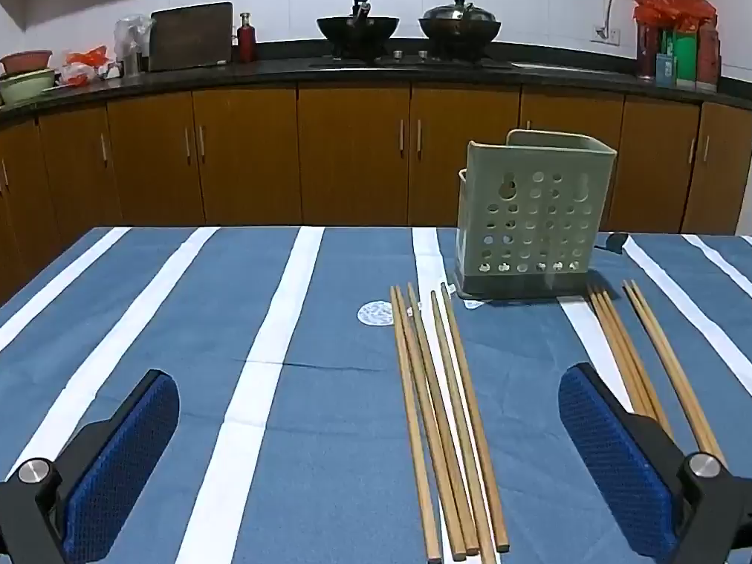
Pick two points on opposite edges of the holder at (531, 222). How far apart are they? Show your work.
Real span: about 15.8 cm
Edge pixels: (530, 298), (540, 131)
Apparent span = sqrt((540 - 530)^2 + (298 - 131)^2) = 167 px
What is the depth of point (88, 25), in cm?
188.4
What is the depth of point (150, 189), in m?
1.63
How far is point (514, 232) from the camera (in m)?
0.39
